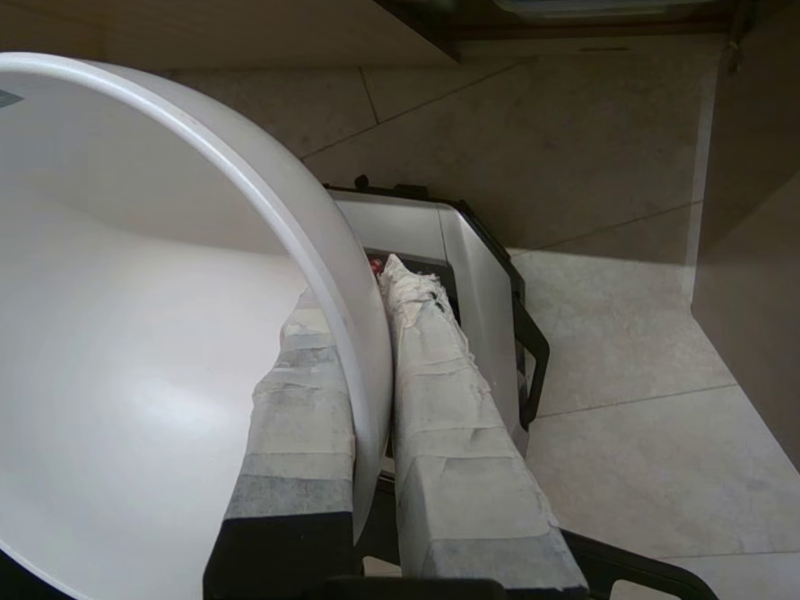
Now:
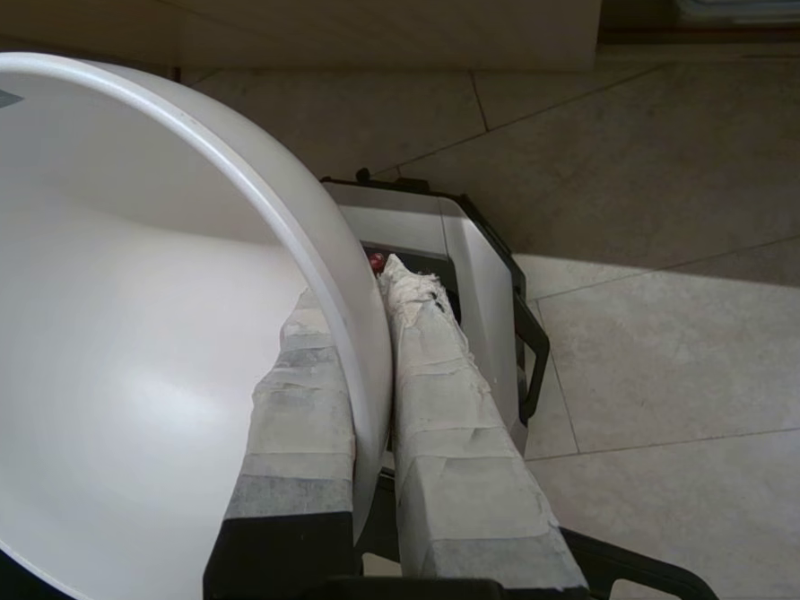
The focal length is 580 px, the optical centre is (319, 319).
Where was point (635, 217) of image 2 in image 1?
[511, 201]
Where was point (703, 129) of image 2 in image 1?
[564, 118]
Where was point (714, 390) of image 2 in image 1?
[590, 362]
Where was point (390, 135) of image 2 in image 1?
[293, 129]
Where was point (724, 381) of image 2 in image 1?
[598, 353]
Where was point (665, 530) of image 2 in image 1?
[556, 497]
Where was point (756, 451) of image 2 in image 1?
[630, 419]
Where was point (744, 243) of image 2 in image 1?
[607, 223]
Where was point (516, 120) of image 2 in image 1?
[402, 113]
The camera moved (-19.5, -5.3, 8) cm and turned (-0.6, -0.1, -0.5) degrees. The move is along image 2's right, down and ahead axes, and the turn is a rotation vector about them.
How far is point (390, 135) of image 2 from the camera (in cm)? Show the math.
Same point in image 1: (293, 129)
Lens distortion: small
Without the rotation = (293, 129) rotated by (0.6, 0.1, 0.5) degrees = (296, 122)
Parallax in x = 296 - 390 = -94 px
Pixels from centre = 296 - 319 = -23 px
Depth = (focal length * move right - pixels from centre * move ahead) / parallax = (580 * (-19.5) - (-23) * 8) / (-94) = (-11310 - (-184)) / (-94) = -11126 / (-94) = 118.4 cm
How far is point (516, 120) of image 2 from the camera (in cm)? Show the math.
Same point in image 1: (402, 113)
Lens distortion: small
Without the rotation = (402, 113) rotated by (0.6, 0.1, 0.5) degrees = (405, 107)
Parallax in x = 405 - 516 = -111 px
Pixels from centre = 405 - 319 = 86 px
Depth = (focal length * move right - pixels from centre * move ahead) / parallax = (580 * (-19.5) - 86 * 8) / (-111) = (-11310 - 688) / (-111) = -11998 / (-111) = 108.1 cm
